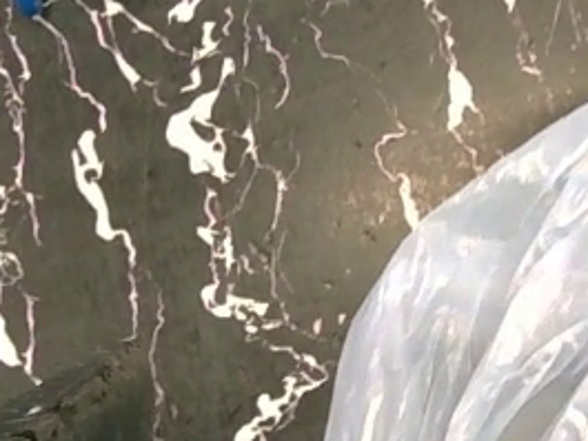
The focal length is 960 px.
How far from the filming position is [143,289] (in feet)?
1.513

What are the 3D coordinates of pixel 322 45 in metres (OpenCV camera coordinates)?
(0.015, -0.084, 0.464)

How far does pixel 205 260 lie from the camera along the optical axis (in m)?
0.460

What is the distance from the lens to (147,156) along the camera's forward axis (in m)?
0.466

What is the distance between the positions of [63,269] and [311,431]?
13.9 centimetres

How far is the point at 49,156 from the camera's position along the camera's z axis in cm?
47.0

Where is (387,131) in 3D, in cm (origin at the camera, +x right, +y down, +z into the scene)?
(4.6, -4.2, 45.8)

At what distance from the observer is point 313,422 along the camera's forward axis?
449 mm

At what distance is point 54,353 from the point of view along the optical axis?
0.462 metres

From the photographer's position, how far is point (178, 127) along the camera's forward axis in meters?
0.466

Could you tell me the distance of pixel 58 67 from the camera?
473 millimetres

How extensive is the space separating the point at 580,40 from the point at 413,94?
3.36 inches

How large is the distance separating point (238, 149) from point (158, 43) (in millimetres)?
64

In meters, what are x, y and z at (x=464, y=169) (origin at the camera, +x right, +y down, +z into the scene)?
(0.083, -0.024, 0.455)

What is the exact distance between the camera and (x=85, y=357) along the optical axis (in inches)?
18.12

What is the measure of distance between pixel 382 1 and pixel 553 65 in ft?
0.289

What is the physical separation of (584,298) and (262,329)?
32.6 centimetres

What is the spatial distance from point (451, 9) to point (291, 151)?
10.3cm
